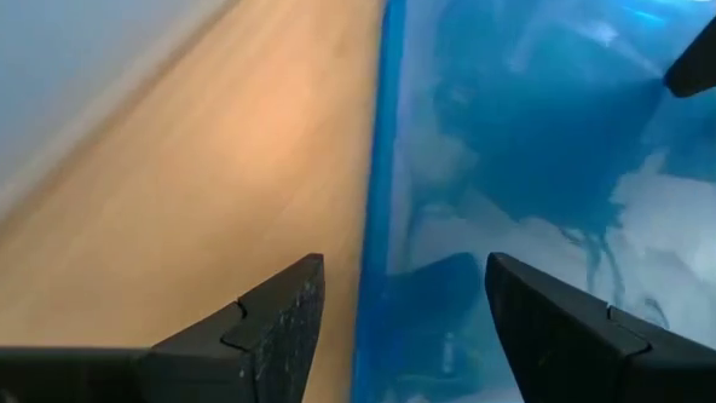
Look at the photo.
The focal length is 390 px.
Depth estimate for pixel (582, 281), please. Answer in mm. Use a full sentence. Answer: Judging by eye, pixel (582, 281) is 132 mm from the camera.
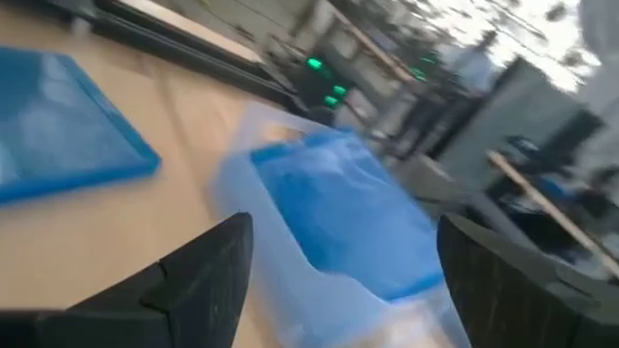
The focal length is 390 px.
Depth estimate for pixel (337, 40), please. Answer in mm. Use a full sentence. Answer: Judging by eye, pixel (337, 40) is 4156 mm from the camera.
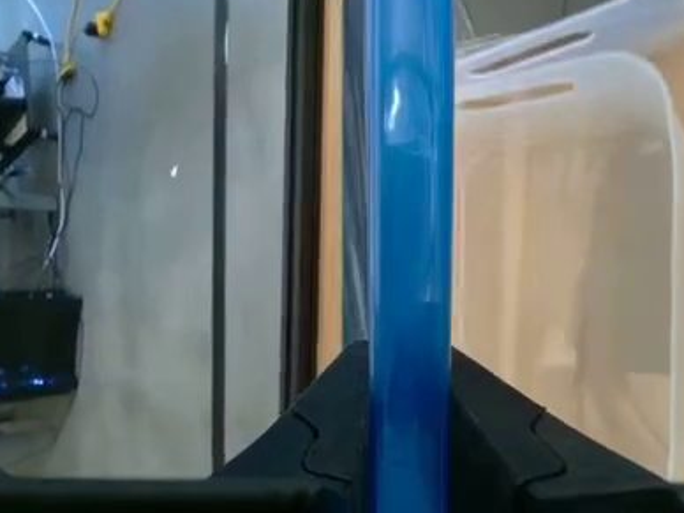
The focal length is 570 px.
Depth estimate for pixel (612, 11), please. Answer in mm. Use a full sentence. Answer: Judging by eye, pixel (612, 11) is 300 mm from the camera.
